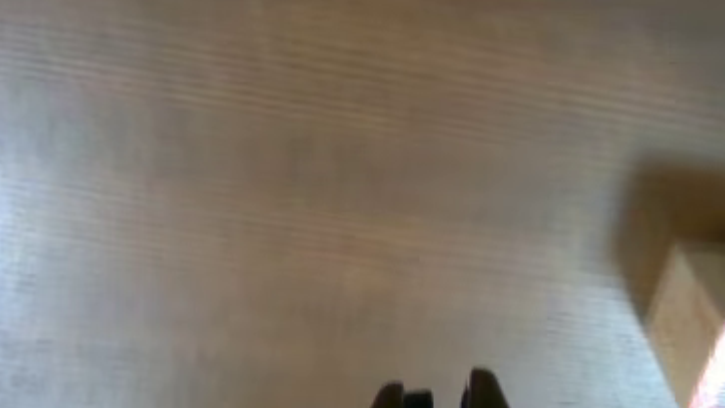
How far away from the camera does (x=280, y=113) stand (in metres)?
0.14

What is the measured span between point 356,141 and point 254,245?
3.8 cm

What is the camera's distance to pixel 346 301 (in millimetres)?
166

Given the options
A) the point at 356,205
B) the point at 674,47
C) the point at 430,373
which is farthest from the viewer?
the point at 430,373

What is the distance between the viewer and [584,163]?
0.14 metres

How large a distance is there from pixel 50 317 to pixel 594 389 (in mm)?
146

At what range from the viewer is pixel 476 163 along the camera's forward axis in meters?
0.14

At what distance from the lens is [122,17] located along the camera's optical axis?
0.13 m

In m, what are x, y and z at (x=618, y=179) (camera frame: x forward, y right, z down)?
(0.143, 0.058, -0.006)

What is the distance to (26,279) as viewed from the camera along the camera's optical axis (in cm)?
16.9

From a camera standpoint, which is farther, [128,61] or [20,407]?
[20,407]

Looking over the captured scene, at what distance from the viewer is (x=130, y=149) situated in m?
0.15

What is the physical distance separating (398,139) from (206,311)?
0.228 feet

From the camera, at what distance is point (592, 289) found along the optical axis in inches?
6.25

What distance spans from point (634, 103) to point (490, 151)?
3.2cm

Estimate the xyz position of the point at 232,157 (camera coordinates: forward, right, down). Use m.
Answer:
(0.147, -0.028, -0.010)

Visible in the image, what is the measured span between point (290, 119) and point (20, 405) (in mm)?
122

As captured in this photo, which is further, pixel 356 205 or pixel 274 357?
pixel 274 357

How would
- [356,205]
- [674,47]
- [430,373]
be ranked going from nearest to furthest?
[674,47], [356,205], [430,373]

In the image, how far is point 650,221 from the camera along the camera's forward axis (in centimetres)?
14.7

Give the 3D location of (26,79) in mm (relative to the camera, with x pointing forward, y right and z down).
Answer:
(141, -70, -26)

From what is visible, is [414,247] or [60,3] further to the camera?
[414,247]

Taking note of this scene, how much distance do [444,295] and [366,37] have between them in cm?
6.8
